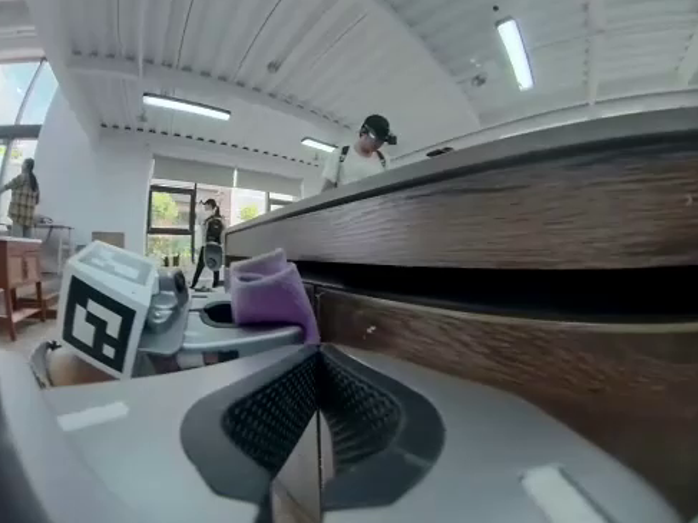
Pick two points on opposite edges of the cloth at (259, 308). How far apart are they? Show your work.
True size ~ 6.1 cm
Endpoints: (233, 317), (305, 293)
Apparent size = sqrt((305 - 233)**2 + (317 - 293)**2) = 76 px
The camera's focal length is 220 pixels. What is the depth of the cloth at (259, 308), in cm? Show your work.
Depth = focal length * true size / apparent size = 220 * 6.1 / 76 = 17.7 cm
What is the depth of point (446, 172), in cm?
11.6
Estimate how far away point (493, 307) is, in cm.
10.0
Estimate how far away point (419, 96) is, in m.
2.717
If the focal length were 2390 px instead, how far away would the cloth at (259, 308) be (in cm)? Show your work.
Depth = focal length * true size / apparent size = 2390 * 6.1 / 76 = 191.8 cm
